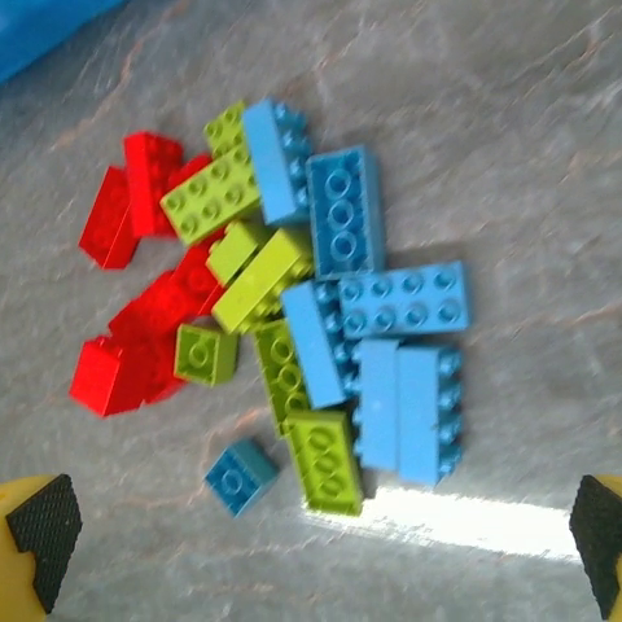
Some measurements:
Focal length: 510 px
Question: In a left-right flipped copy of this picture, which side would the red lego at (153, 156) be on relative to the lime brick at (318, 433), right or left?
Answer: right

Question: To drag the light-blue brick at (344, 178) away from the red lego at (153, 156), should I pull it leftward in the picture?
Answer: no

